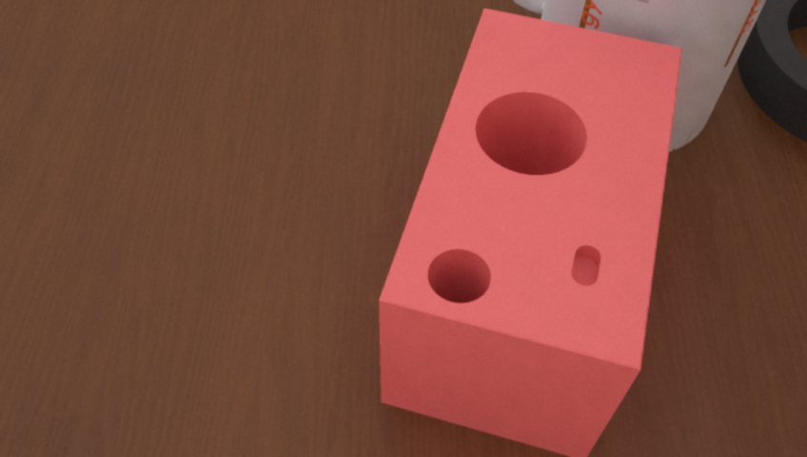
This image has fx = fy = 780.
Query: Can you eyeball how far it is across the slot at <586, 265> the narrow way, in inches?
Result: 0.3
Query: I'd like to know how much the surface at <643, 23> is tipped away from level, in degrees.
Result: 90
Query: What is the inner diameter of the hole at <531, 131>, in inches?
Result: 1.4
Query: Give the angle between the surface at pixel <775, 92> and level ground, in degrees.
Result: 90
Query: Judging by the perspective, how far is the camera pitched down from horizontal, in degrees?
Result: 55
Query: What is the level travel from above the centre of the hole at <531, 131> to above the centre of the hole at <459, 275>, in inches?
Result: 2.4
